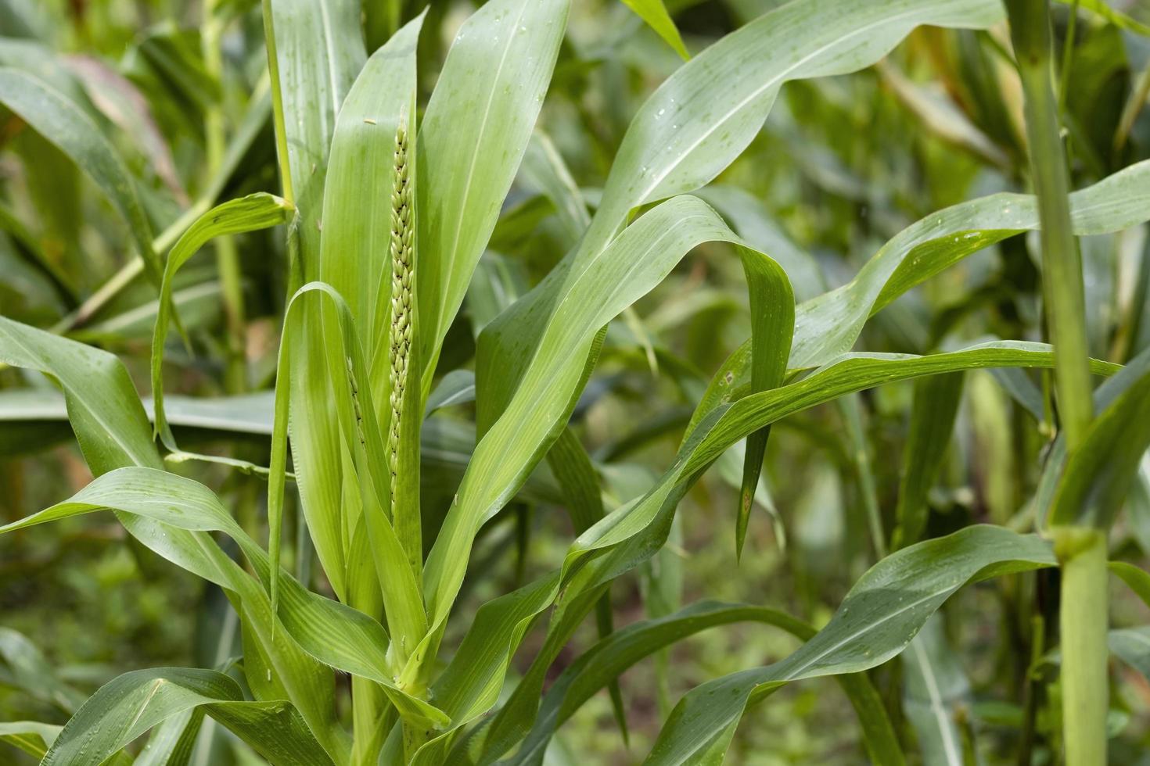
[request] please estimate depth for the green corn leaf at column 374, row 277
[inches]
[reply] 41.6 in
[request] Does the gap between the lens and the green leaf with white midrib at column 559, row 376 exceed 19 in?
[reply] yes
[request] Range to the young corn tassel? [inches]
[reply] 37.7 in
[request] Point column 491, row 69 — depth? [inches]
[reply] 42.1 in
